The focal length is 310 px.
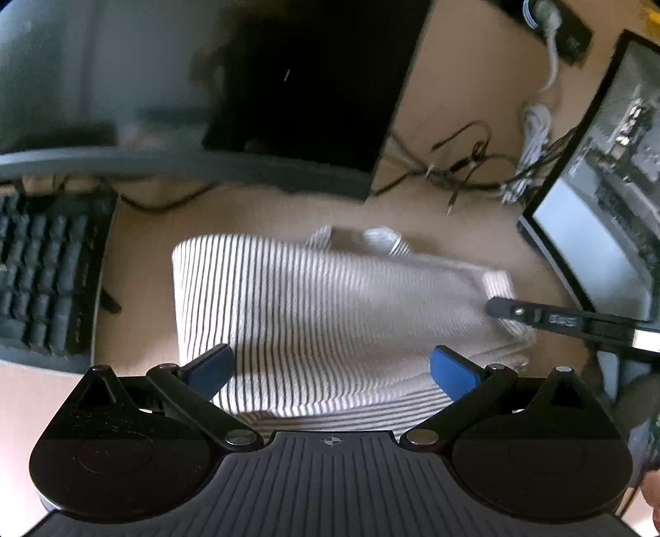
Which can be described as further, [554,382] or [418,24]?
[418,24]

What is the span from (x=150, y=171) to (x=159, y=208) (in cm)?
10.9

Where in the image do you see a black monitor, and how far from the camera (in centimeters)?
[313,83], 13.9 centimeters

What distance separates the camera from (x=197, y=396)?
0.255ft

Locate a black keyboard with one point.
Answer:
(45,269)

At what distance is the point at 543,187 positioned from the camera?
387 mm

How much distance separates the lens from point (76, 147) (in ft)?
0.422

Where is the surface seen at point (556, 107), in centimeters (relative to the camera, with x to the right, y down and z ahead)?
(36.1, -26.4, 34.2)

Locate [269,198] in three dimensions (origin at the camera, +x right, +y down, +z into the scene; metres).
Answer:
(-0.059, -0.075, 0.299)

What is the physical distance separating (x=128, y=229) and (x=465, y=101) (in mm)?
407

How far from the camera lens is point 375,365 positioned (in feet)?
0.526

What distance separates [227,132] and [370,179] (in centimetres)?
8.7

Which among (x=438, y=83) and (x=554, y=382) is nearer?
(x=554, y=382)

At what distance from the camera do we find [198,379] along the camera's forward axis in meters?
0.102

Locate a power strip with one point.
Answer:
[575, 41]

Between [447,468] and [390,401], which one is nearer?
[447,468]

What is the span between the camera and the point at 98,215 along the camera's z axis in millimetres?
167

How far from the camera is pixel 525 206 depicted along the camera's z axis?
0.446 metres

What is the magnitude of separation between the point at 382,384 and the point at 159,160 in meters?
0.173

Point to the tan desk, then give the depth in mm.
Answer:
(433, 115), 344 mm

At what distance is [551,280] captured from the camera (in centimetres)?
37.1
